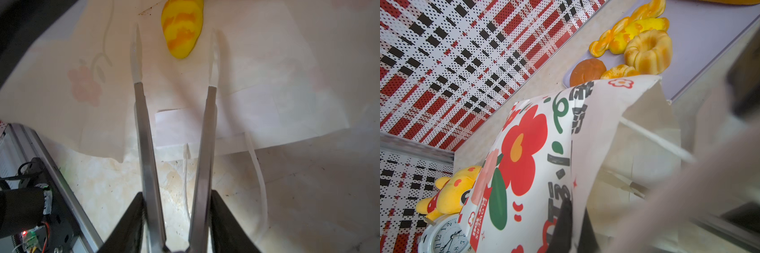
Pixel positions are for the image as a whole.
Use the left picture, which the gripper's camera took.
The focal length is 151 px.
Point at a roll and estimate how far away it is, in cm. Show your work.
Pixel: (182, 23)
Edge pixels: (160, 22), (203, 22)
Size in pixels = 203 - 160 = 43 px
Physical size ≈ 5.7 cm
Distance from the camera = focal length * physical size / size in pixels = 151 * 5.7 / 43 = 20.0 cm
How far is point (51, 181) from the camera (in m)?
0.276
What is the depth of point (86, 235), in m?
0.227
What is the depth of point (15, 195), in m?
0.226
